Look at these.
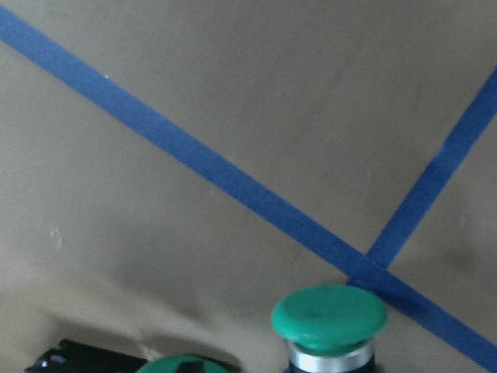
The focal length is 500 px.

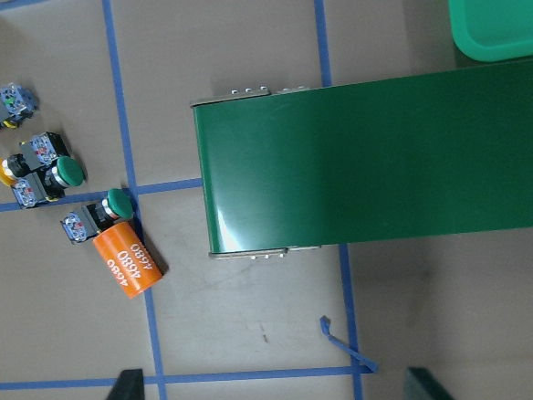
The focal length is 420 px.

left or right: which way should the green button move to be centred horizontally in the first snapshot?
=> Left.
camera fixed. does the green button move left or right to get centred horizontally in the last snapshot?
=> Right.
